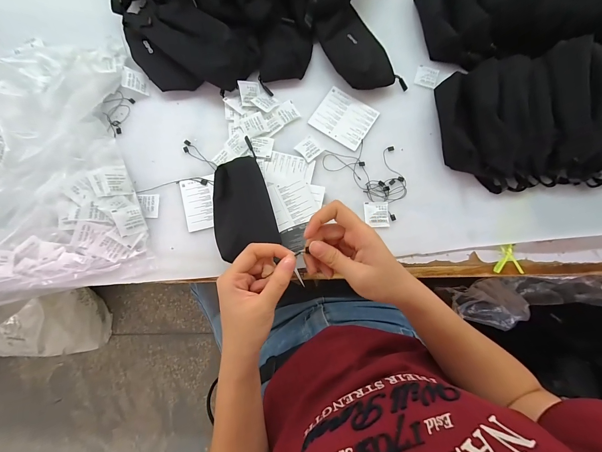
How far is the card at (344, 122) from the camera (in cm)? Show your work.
Opposite edges: (320, 103), (367, 132)
Physical span ~ 10.0 cm
Span in the image = sqrt((367 - 320)**2 + (132 - 103)**2) = 55 px
Focal length ~ 260 px
Distance from the camera = focal length * physical span / span in the image = 260 * 10.0 / 55 = 47.3 cm
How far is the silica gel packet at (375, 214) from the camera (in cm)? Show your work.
Opposite edges: (364, 214), (389, 214)
Physical span ~ 4.3 cm
Span in the image = 389 - 364 = 25 px
Distance from the camera = focal length * physical span / span in the image = 260 * 4.3 / 25 = 44.7 cm
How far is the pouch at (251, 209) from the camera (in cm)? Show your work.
Opposite edges: (218, 165), (242, 251)
Physical span ~ 13.1 cm
Span in the image = sqrt((242 - 218)**2 + (251 - 165)**2) = 89 px
Distance from the camera = focal length * physical span / span in the image = 260 * 13.1 / 89 = 38.3 cm
